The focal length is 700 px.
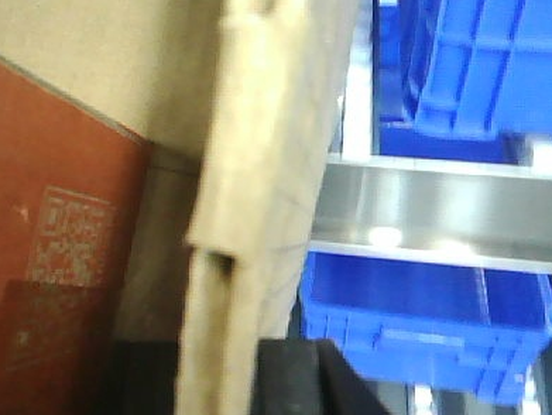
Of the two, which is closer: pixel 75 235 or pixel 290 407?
pixel 290 407

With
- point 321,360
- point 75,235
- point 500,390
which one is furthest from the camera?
point 500,390

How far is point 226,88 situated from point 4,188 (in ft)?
0.153

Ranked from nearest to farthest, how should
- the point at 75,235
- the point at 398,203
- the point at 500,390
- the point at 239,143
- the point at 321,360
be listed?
the point at 239,143, the point at 321,360, the point at 75,235, the point at 398,203, the point at 500,390

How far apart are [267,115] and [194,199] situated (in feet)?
0.530

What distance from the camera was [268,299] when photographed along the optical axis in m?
0.094

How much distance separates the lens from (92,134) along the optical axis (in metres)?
0.141

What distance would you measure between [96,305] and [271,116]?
98 millimetres

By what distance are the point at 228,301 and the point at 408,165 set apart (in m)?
0.454

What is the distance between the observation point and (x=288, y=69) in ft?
0.256

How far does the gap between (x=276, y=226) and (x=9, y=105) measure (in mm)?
46

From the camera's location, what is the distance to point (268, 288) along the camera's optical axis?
9.0 centimetres

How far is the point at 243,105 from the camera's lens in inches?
3.03

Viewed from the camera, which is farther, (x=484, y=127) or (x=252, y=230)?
(x=484, y=127)

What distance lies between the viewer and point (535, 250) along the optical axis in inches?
21.68

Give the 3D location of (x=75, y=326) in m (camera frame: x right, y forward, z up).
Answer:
(-0.042, 0.142, -0.025)

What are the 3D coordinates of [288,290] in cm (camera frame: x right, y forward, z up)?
(0.3, 14.5, -1.7)

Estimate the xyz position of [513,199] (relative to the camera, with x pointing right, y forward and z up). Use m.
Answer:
(0.171, 0.525, 0.006)

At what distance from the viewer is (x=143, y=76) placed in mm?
268

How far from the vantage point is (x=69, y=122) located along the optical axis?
5.06 inches

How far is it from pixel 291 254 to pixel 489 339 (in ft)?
2.757

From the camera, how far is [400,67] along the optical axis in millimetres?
656

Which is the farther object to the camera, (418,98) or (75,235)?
(418,98)
